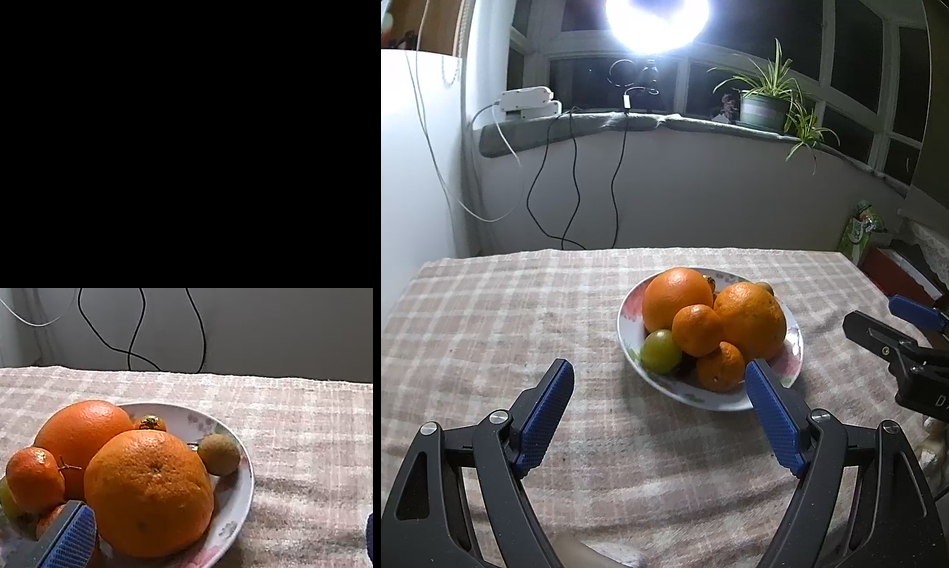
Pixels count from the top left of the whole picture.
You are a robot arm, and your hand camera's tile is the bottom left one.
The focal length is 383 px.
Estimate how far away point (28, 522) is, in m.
0.209
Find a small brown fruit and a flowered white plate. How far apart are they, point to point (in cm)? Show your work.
Small brown fruit: pixel (220, 454), depth ≈ 23.1 cm
Flowered white plate: pixel (235, 510), depth ≈ 21.3 cm
Gap in the image plane ≈ 3.2 cm
Depth gap = 23.1 − 21.3 = 1.8 cm
Distance = √(gap in the image plane² + depth gap²) = √(3.2² + 1.8²) = 3.7 cm
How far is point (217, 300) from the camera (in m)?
0.630
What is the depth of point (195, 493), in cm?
19.8
